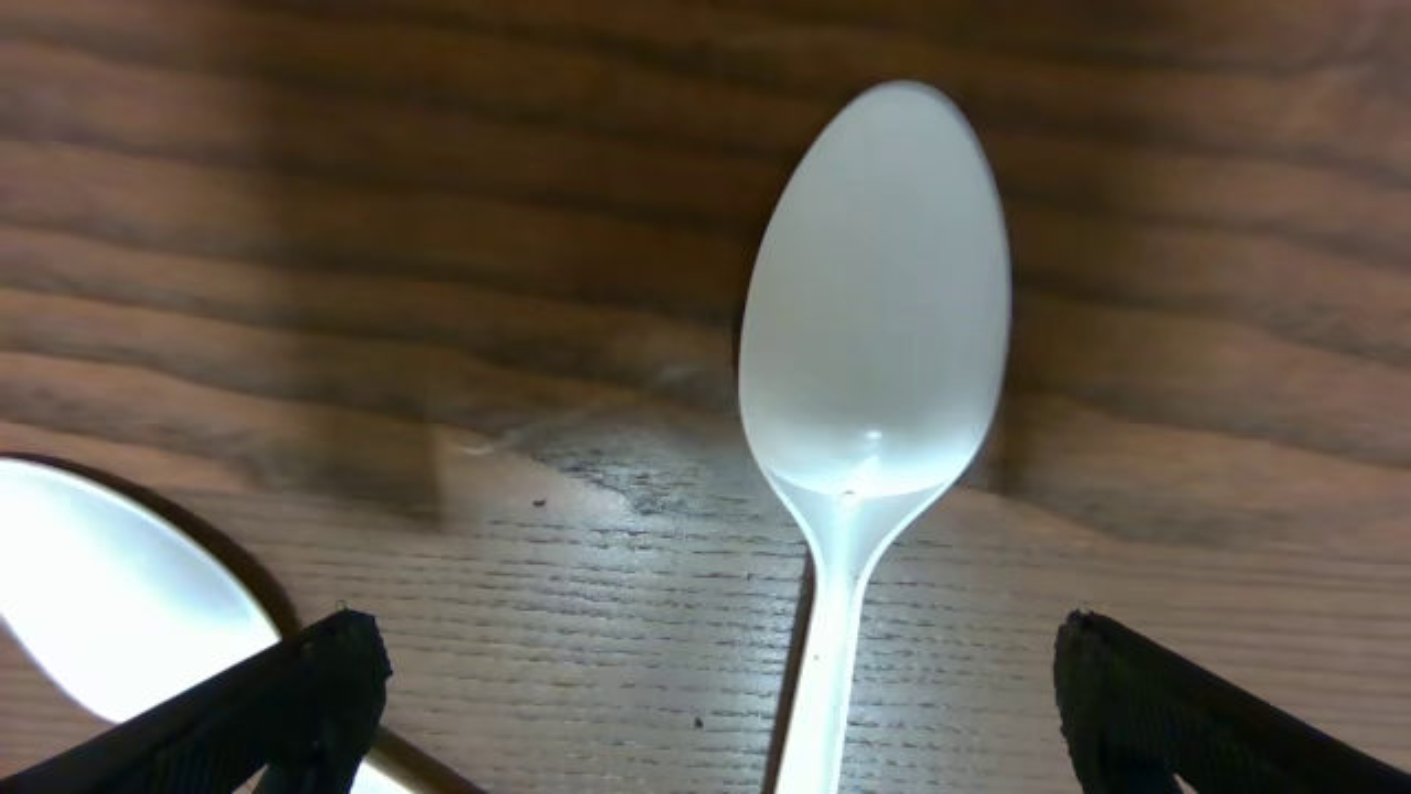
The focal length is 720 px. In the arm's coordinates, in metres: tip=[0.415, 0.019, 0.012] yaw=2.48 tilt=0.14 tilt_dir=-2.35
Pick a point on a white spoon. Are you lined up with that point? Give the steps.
White spoon: pixel (874, 338)
Spot straight below the gripper: (702, 564)
Gap right in the image ≈ 0.025 m
Gap up in the image ≈ 0.038 m
Image right, in the arm's axes = (cos(yaw), sin(yaw)) = (cos(2.48), sin(2.48)) = (-0.789, 0.614)
Image up, in the arm's axes = (-sin(yaw), cos(yaw)) = (-0.614, -0.789)
Move = gap right × image right + gap up × image up = 0.025 × (-0.789, 0.614) + 0.038 × (-0.614, -0.789) = (-0.043, -0.015) m
New position = tip + move = (0.415, 0.019) + (-0.043, -0.015) = (0.372, 0.004) m
Length of the move = √((-0.043)² + (-0.015)²) = 0.046 m
Lined up (within 0.02 m)? 0.046 ≥ 0.02, so no
